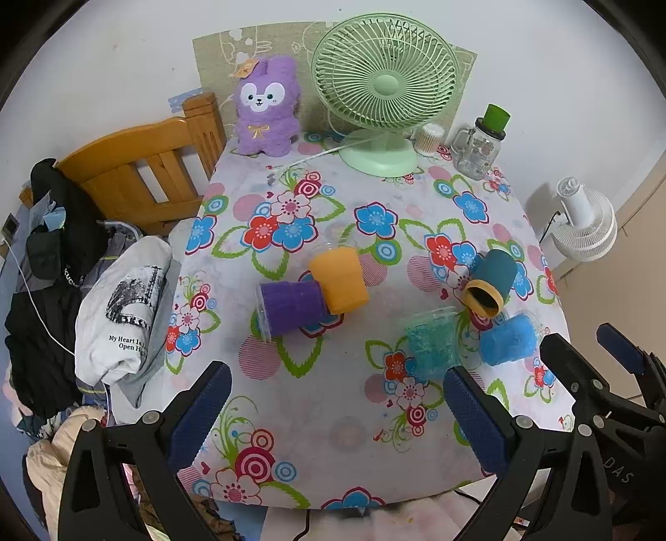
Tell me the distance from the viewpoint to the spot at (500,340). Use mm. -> It's roughly 289 millimetres from the lens.
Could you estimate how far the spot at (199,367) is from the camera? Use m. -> 0.302 metres or so.
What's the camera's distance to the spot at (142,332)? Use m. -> 0.400 metres or so.
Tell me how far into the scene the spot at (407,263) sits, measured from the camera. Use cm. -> Roughly 38.9 centimetres.
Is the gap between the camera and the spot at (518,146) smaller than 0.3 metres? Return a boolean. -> false
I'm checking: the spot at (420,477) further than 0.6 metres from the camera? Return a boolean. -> false
